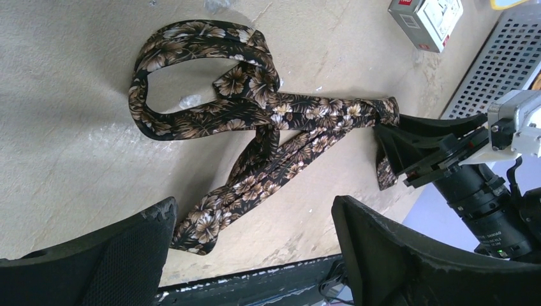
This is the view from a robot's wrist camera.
Question: What's the along-axis gap between the gripper tips and the fabric @ 251,106?
Answer: around 0.057m

Question: Under 0.4m from my fingertips to the box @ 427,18?
Answer: yes

Question: How far left or right of the fingertips is the fabric @ 251,106?
Answer: left 0.007m

